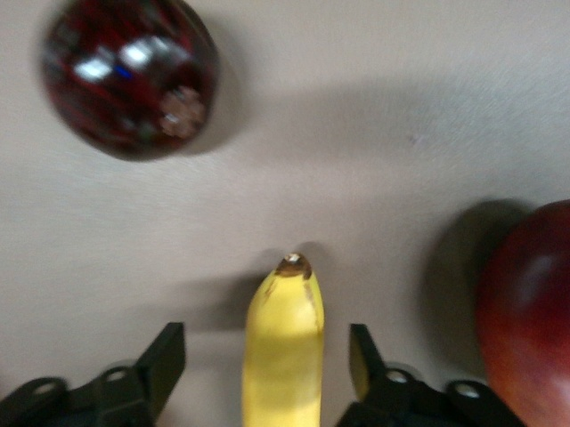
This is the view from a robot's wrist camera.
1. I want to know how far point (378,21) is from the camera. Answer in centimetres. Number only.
15.0
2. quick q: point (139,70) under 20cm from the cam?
Yep
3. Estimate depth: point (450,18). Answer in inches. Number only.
5.9
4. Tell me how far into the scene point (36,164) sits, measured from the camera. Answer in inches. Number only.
6.5
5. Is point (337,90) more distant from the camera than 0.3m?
Nope
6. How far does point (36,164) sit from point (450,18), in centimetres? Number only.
20.3
